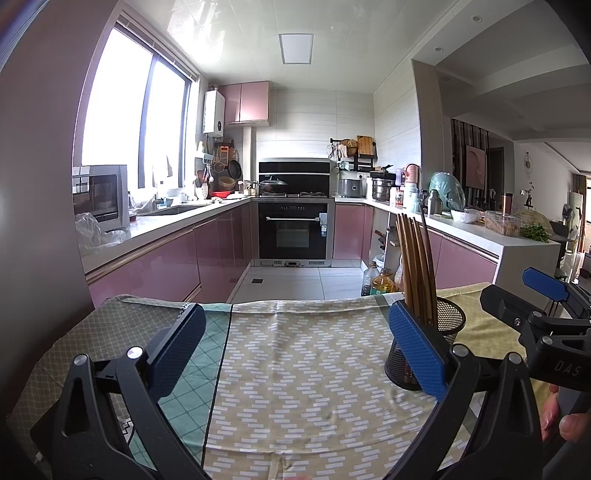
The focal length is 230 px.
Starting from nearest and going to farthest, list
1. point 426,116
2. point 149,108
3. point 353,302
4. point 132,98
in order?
point 353,302, point 132,98, point 149,108, point 426,116

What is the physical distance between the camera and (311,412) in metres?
0.198

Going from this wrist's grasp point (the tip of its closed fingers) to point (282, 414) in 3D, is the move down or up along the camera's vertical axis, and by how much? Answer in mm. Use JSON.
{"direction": "down", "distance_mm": 158}

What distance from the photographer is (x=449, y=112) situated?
2528 mm

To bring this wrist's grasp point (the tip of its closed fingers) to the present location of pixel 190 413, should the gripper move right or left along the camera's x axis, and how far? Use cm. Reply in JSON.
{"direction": "left", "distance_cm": 11.9}

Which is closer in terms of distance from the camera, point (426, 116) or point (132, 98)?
point (132, 98)

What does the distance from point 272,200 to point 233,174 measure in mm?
787

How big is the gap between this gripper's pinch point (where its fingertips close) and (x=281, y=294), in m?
1.905

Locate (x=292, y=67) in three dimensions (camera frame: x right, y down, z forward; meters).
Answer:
(-0.055, -1.919, 2.008)

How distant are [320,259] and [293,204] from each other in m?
0.694

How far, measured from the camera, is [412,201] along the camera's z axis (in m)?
1.494

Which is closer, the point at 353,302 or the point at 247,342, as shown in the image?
the point at 247,342

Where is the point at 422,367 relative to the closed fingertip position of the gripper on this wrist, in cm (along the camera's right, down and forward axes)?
(4.9, 1.5, -6.2)

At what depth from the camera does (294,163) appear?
2735 mm

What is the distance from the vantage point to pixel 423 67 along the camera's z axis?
1418 millimetres

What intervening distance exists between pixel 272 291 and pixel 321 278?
56.1 cm

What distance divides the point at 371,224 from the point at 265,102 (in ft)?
6.316

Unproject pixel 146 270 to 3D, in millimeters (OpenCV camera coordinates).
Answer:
(-529, 108, 664)

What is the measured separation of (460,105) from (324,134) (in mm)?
2164

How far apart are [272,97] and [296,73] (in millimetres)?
566

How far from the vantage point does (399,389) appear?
21.8 centimetres

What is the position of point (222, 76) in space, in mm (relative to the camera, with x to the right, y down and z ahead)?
(-903, -1952, 2114)

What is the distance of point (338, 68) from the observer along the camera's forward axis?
1.989 meters

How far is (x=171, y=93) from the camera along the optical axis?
165.7 cm

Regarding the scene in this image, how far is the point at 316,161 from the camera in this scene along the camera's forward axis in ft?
8.946

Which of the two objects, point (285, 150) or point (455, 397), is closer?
point (455, 397)

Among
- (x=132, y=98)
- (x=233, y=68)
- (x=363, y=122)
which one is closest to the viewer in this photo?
(x=132, y=98)
